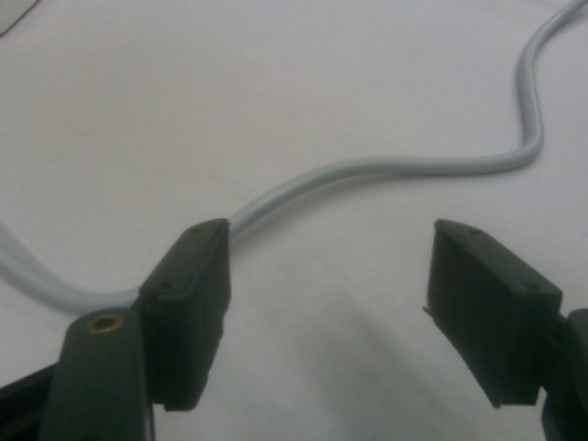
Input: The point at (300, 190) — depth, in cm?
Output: About 17.4 centimeters.
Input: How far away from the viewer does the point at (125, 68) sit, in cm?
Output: About 23.2 centimeters.
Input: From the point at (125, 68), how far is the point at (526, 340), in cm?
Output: About 24.1 centimeters.
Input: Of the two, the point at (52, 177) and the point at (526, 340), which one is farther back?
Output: The point at (52, 177).
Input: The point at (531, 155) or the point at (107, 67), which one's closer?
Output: The point at (531, 155).
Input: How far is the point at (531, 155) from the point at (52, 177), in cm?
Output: About 22.5 centimeters.
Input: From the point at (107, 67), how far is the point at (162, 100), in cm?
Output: About 5.0 centimeters.
